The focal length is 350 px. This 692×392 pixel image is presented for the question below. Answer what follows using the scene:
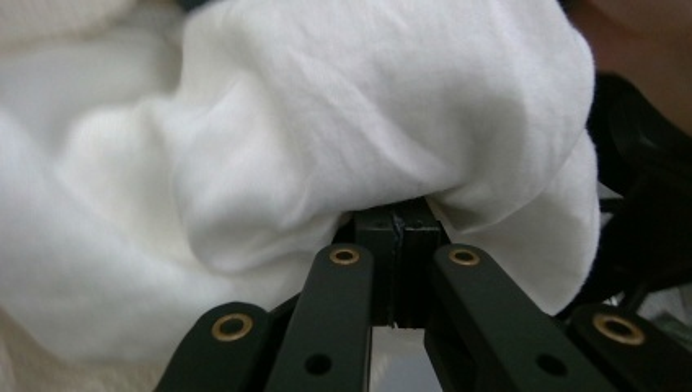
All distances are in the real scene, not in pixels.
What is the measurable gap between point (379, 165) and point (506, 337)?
0.046m

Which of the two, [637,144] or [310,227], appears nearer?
[310,227]

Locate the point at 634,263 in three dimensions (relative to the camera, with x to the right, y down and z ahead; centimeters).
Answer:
(27.1, 6.4, 32.7)

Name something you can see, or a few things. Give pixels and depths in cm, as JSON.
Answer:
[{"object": "soft white cloth", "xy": [327, 154], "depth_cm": 8.1}]

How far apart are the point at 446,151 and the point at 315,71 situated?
0.037 m

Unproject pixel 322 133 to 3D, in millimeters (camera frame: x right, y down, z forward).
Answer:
(-5, -14, 80)

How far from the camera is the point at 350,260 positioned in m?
0.074

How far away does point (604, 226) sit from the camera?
12.73 inches

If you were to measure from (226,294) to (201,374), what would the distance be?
4.7cm

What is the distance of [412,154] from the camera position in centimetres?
8.7

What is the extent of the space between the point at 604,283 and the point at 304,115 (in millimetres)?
398

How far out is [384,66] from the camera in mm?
79

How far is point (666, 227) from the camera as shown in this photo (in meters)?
0.294

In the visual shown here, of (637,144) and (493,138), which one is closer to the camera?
(493,138)

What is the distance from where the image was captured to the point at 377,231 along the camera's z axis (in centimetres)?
8.3

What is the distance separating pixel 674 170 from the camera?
0.789 feet

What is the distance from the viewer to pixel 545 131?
8.1 cm

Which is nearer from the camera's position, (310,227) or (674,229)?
(310,227)
